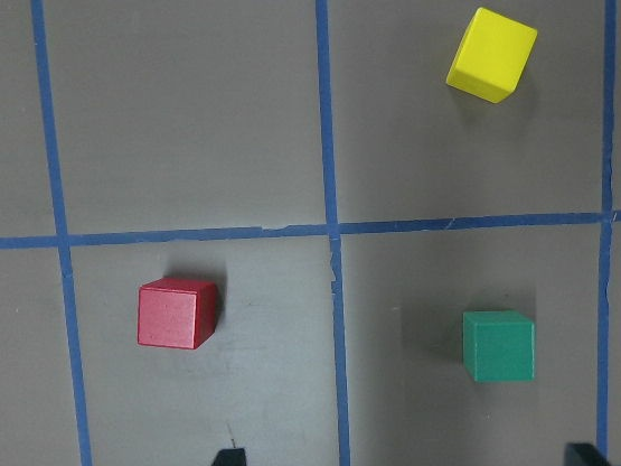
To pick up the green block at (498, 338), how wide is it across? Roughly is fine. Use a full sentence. In reality, the green block at (498, 338) is 6 cm wide.
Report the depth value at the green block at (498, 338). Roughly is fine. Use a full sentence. The estimated depth of the green block at (498, 338) from the camera is 42 cm.
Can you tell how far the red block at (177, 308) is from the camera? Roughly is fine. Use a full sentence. Relative to the camera, the red block at (177, 308) sits at a depth of 42 cm.
